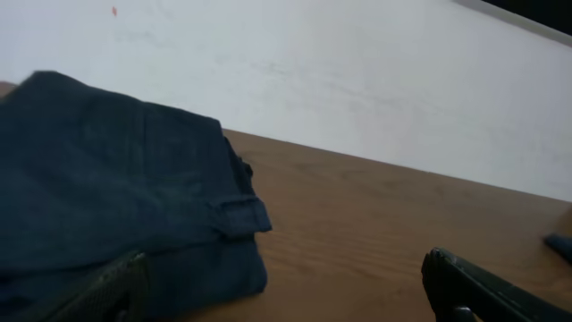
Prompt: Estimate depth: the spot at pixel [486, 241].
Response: 0.521 m.

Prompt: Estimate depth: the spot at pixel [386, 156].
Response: 0.693 m.

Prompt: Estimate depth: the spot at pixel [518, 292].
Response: 0.064 m.

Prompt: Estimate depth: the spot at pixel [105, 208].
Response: 0.223 m.

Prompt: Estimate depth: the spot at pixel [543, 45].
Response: 0.609 m.

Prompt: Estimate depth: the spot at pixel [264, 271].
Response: 0.265 m.

